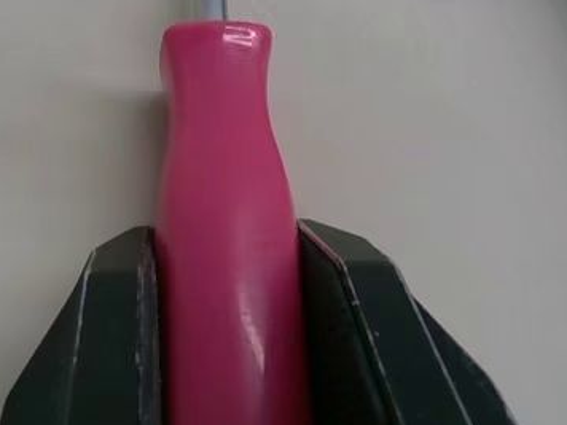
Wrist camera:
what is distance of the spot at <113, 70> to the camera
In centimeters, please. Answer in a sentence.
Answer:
The camera is 11.7cm from the spot at <113, 70>.
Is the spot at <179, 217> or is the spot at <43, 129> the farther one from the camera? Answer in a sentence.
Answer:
The spot at <43, 129> is deeper.
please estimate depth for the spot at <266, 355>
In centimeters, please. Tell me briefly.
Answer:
7.6cm or so.
